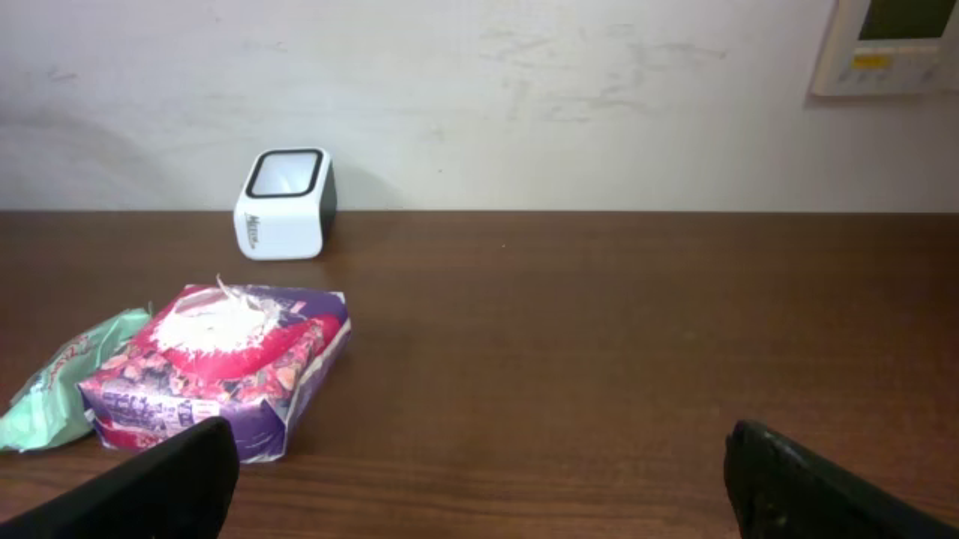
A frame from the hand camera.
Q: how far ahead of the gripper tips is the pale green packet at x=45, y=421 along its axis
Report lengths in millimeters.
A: Approximately 146 millimeters.
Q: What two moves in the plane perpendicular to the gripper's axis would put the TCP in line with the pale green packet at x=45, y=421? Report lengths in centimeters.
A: 25.3 centimeters to the left, 12.8 centimeters down.
